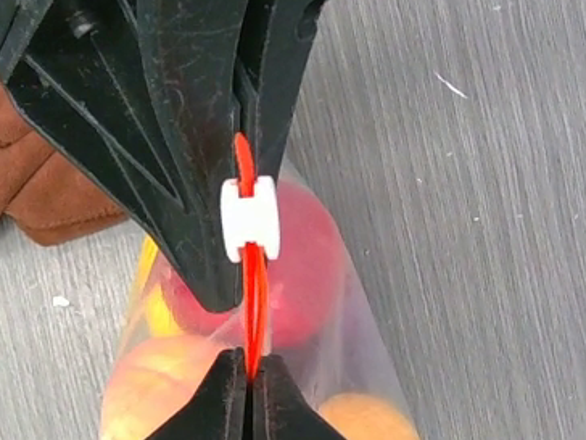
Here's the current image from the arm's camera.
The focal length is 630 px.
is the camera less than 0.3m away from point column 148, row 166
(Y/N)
Y
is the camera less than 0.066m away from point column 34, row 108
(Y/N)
N
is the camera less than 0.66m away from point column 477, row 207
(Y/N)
Y
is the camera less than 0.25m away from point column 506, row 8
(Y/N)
N
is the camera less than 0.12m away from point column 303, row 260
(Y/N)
N
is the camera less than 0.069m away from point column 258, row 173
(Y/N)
N
